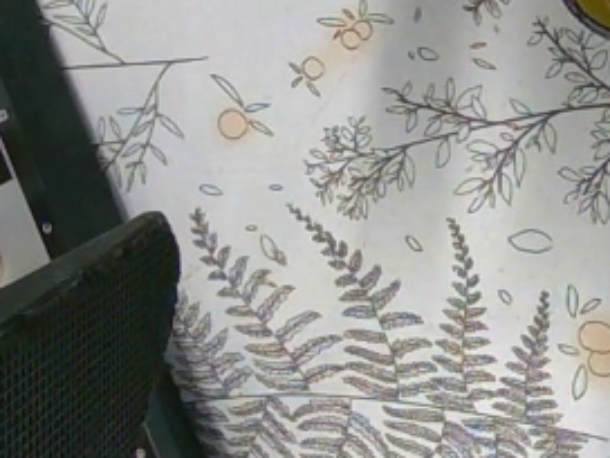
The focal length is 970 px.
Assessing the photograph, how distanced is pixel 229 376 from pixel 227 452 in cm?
2.2

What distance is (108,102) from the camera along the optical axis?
273 millimetres

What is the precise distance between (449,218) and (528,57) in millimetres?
44

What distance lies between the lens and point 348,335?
0.253 meters

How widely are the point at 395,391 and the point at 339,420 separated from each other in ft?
0.060

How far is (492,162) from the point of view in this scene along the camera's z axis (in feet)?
0.740

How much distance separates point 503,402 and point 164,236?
118 mm

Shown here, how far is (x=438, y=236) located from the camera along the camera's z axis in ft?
0.774

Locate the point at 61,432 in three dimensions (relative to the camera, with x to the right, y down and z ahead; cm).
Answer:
(-2.6, 2.2, 11.5)

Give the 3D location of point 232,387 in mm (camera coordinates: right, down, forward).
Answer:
(-18, 42, 273)

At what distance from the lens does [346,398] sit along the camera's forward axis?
257 mm

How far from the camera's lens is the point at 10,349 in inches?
4.02

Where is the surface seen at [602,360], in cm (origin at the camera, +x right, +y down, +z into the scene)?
(7.0, 3.1, 22.3)

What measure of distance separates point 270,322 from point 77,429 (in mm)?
145

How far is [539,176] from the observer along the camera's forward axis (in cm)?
22.1

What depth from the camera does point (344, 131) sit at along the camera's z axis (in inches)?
9.53

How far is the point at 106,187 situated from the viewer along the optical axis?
0.906 feet
